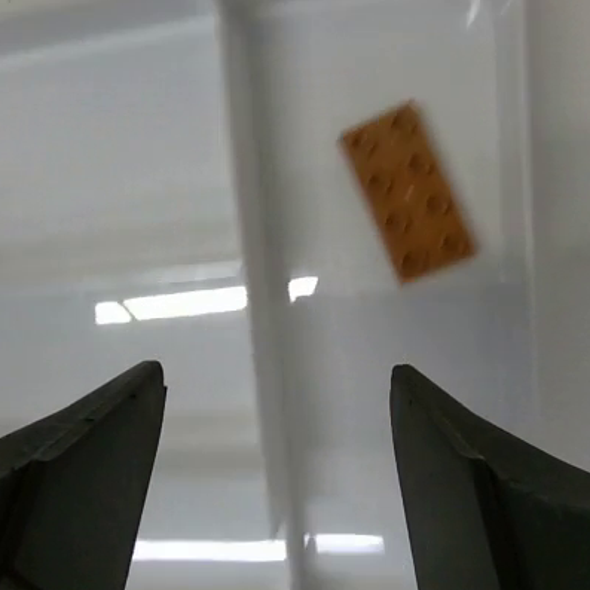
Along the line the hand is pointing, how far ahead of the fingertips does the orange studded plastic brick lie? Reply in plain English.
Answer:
9.6 cm from the fingertips.
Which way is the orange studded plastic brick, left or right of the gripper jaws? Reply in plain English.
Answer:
Going by the photo, right.
